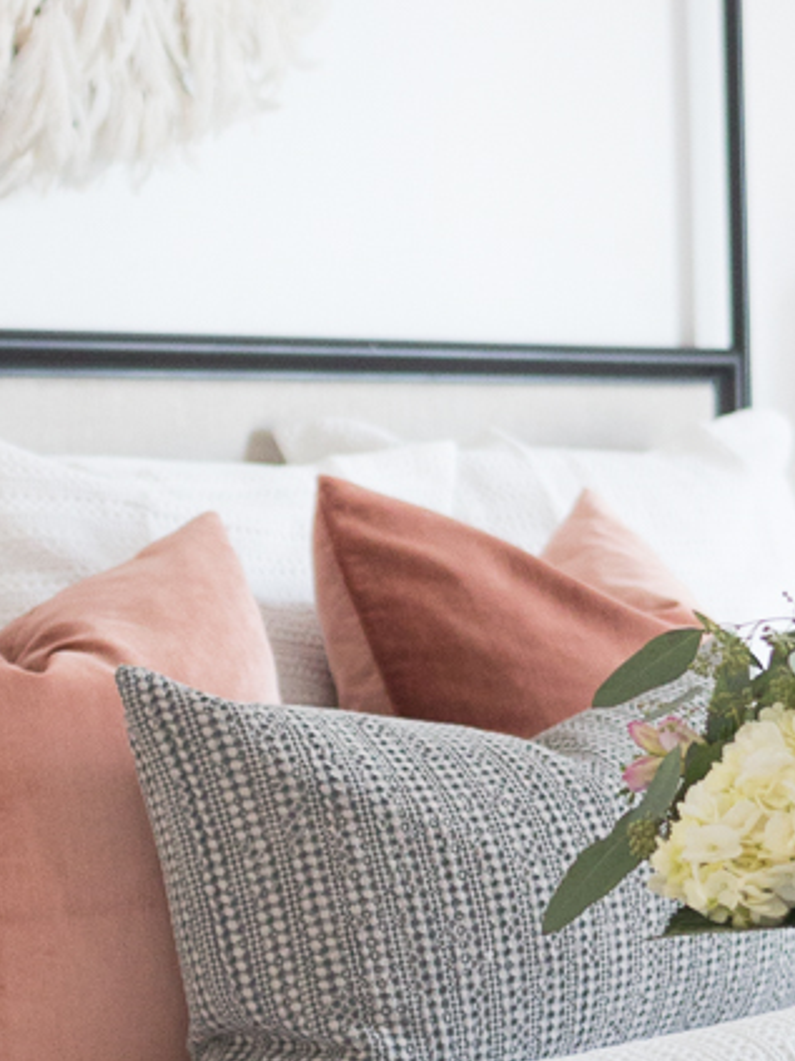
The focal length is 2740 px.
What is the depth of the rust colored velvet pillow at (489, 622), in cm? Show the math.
Opposite edges: (315, 506), (663, 631)
True size ~ 26.4 cm
Apparent size = sqrt((663 - 315)**2 + (631 - 506)**2) = 370 px
Depth = focal length * true size / apparent size = 2740 * 26.4 / 370 = 195.5 cm
